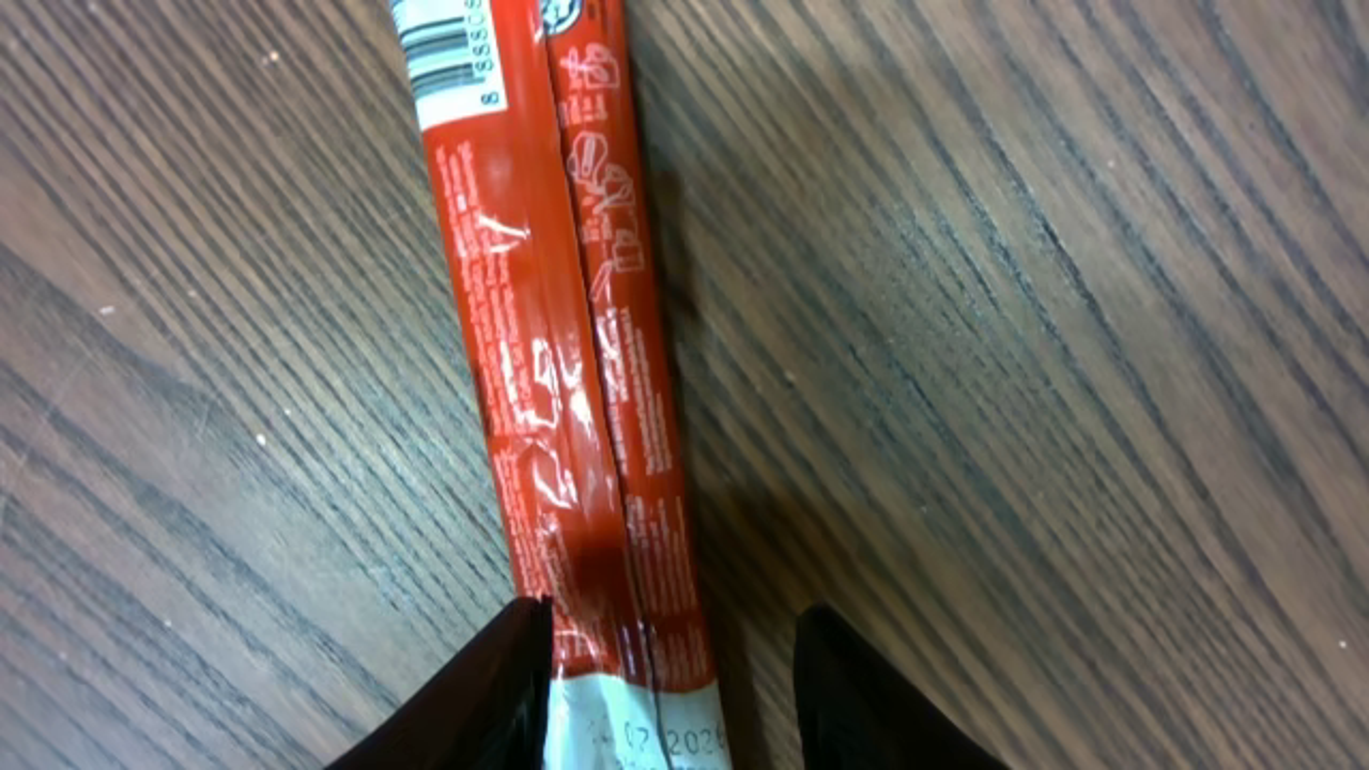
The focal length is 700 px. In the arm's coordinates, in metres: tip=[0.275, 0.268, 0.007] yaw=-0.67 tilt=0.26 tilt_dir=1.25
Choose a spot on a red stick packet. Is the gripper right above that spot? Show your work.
Red stick packet: at (561, 386)
Where the gripper would land: (677, 631)
Error right in the picture ≈ -0.015 m
Error up in the picture ≈ 0.035 m
Picture right, in the arm's axes = (cos(yaw), sin(yaw)) = (cos(-0.67), sin(-0.67)) = (0.784, -0.621)
Picture up, in the arm's axes = (-sin(yaw), cos(yaw)) = (0.621, 0.784)
Move = error right · picture right + error up · picture up = -0.015 · (0.784, -0.621) + 0.035 · (0.621, 0.784) = (0.010, 0.037) m
Goal = tip + move = (0.275, 0.268) + (0.010, 0.037) = (0.285, 0.305) m
Length of the move = √(0.010² + 0.037²) = 0.038 m
Lined up (within 0.02 m)? 0.038 ≥ 0.02, so no
